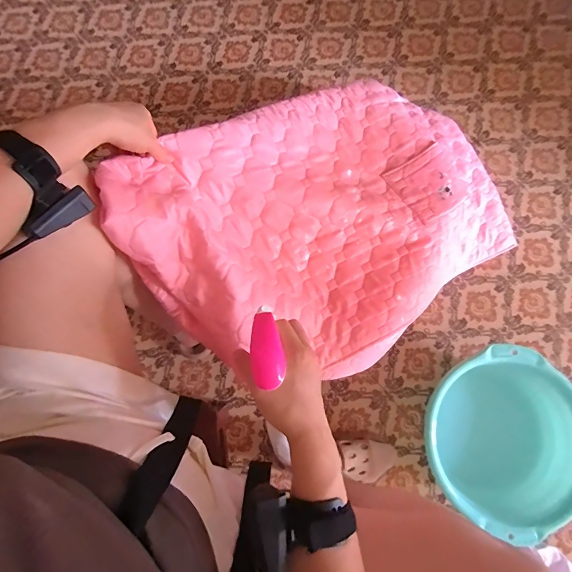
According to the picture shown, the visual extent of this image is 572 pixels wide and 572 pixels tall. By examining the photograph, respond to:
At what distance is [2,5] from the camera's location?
0.964 metres

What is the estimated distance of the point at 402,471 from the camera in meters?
0.733

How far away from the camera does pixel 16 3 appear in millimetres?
967

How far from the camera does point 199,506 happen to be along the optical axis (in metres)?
0.349

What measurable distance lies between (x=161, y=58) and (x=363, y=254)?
774mm

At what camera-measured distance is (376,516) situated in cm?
42.4

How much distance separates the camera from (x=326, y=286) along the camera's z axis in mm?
629

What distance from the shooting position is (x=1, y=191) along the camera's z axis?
0.318 meters

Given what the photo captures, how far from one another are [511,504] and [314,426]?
58.0 cm

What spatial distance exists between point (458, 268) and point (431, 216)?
157 millimetres

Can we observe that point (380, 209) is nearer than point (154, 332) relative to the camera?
Yes

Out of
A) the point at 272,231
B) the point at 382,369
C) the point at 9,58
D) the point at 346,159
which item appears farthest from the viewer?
the point at 9,58

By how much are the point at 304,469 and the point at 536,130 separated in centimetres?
103.5

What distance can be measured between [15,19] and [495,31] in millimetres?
1240

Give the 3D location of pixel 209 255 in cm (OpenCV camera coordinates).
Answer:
(-10.8, -4.3, 49.1)

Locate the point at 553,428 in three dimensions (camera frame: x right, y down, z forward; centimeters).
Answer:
(52.1, 27.8, 68.2)

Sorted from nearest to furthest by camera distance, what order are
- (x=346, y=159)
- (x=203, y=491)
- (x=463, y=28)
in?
(x=463, y=28), (x=203, y=491), (x=346, y=159)

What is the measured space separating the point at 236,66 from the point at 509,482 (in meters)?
1.149

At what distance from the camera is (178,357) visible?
76.9 cm

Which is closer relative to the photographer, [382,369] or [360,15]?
[382,369]

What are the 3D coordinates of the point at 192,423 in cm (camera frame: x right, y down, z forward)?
(-11.5, 16.8, 42.8)

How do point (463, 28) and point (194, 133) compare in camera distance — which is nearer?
point (463, 28)

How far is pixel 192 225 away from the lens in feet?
1.572
